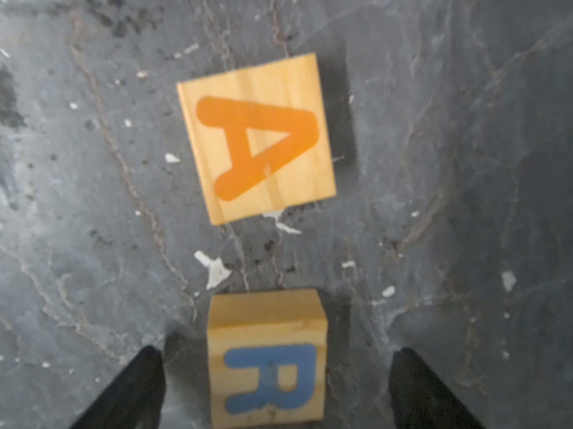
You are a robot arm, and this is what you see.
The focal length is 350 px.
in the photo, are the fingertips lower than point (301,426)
Nope
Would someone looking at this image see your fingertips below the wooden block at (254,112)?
Yep
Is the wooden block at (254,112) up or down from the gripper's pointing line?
Up
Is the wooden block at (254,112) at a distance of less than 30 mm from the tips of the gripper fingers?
Nope
